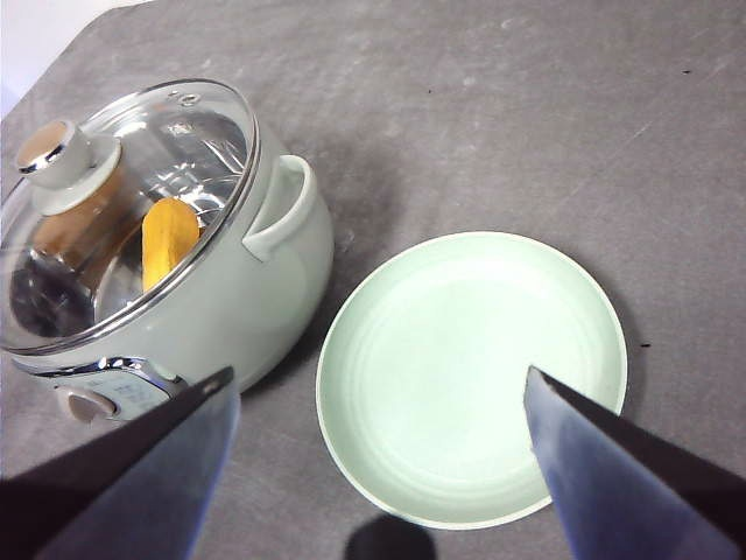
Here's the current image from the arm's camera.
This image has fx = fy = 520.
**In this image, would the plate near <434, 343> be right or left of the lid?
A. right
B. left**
A.

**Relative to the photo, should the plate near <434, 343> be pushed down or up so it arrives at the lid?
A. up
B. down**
A.

